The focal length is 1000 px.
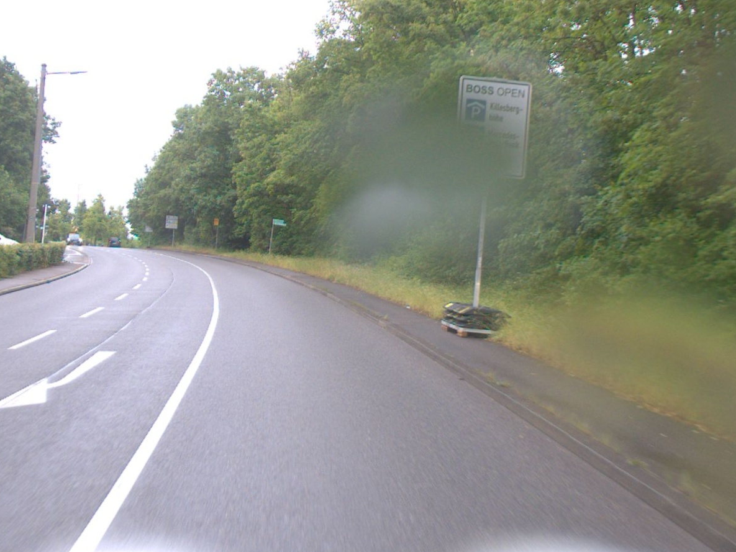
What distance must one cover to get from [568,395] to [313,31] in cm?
3338

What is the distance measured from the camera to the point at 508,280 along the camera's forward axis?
26.4 m

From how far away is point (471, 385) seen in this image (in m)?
11.3

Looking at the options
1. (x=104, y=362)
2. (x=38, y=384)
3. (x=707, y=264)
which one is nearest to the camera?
(x=38, y=384)

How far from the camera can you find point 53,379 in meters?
11.1

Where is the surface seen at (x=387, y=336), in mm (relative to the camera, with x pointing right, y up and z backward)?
(333, -989, -17402)

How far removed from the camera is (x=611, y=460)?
281 inches

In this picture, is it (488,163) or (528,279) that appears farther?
(528,279)

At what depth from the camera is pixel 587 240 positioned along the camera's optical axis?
70.6ft

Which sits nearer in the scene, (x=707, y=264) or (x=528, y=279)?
(x=707, y=264)

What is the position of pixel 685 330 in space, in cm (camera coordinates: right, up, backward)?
(467, -75, -1499)

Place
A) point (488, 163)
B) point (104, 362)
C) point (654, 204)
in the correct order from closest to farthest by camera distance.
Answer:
point (104, 362)
point (654, 204)
point (488, 163)

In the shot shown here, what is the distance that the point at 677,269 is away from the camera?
14637mm

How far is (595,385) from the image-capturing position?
438 inches

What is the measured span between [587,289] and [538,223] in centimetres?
306

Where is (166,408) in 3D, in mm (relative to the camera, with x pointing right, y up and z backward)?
(-1872, -1174, -9299)

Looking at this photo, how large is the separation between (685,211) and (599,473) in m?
9.04

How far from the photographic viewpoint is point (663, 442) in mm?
7743

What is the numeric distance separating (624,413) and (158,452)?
164 inches

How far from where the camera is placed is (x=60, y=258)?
156 feet

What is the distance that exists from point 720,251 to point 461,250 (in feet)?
55.3

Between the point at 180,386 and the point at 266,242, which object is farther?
the point at 266,242

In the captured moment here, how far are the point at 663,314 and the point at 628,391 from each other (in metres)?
4.90
